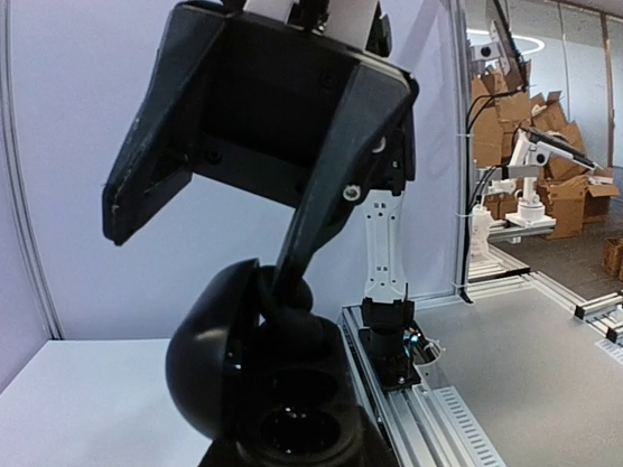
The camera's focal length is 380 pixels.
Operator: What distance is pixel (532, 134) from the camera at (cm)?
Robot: From the lens, pixel (532, 134) is about 66.9cm away.
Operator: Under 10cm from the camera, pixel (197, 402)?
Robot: yes
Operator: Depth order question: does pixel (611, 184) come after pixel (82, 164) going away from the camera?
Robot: yes
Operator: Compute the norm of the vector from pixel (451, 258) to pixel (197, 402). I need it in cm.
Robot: Straight-line distance, pixel (451, 258) to pixel (197, 402): 89.0cm.
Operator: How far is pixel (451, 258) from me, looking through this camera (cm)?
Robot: Seen from the camera, pixel (451, 258) lies at a depth of 87.9cm.
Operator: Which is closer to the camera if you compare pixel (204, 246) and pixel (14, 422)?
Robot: In the depth comparison of pixel (204, 246) and pixel (14, 422), the closer one is pixel (14, 422).
